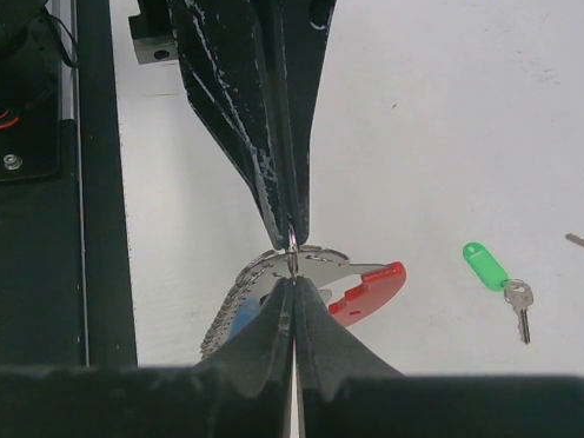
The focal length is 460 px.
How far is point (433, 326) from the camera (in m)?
0.365
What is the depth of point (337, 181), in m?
0.419
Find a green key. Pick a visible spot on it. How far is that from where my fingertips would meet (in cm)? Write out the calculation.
Where the fingertips would meet: pixel (293, 291), depth ≈ 14.9 cm
Green key: pixel (480, 260), depth ≈ 39.3 cm
Ahead = object depth - fingertip depth = 39.3 - 14.9 = 24.4 cm
Right of the fingertips ≈ 15.8 cm
Down from the fingertips ≈ 0.3 cm
Total distance = √(ahead² + right² + down²) = √(24.4² + 15.8² + 0.3²) = 29.1 cm
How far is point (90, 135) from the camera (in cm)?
41.6
